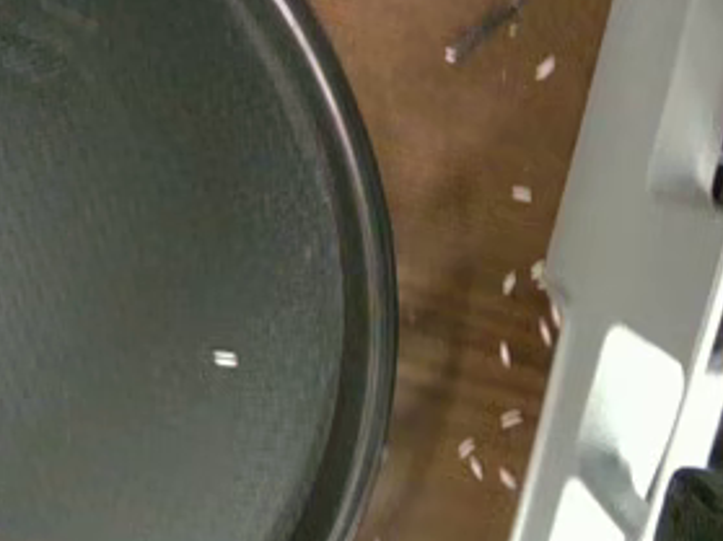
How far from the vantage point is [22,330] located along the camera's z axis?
27.2cm

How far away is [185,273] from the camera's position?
269 millimetres

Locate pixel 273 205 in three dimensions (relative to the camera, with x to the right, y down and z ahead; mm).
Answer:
(-28, -21, 265)

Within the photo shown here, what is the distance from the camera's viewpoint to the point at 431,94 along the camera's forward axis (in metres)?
0.263

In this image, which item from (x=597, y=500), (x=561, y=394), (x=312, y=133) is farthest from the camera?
(x=312, y=133)

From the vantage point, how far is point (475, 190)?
0.882 ft

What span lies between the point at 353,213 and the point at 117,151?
0.077 m

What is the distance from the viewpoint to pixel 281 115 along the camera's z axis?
0.259m

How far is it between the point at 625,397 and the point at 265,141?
0.418 feet

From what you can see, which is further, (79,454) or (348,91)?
(79,454)

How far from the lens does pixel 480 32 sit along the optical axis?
10.22 inches

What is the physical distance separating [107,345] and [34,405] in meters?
0.033

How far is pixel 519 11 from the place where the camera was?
0.259 metres

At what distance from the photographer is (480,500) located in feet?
0.945

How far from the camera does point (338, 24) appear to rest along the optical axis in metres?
0.259

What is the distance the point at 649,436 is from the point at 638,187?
61mm

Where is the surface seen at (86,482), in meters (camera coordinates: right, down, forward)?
(-0.092, 0.071, 0.282)

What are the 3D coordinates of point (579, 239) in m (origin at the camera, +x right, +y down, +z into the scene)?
(0.063, -0.010, 0.249)

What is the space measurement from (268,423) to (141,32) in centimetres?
13.2

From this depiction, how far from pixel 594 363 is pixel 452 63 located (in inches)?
4.02

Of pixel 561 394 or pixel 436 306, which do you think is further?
pixel 436 306

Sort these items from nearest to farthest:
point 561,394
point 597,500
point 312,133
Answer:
point 597,500, point 561,394, point 312,133

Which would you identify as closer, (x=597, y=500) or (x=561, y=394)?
(x=597, y=500)
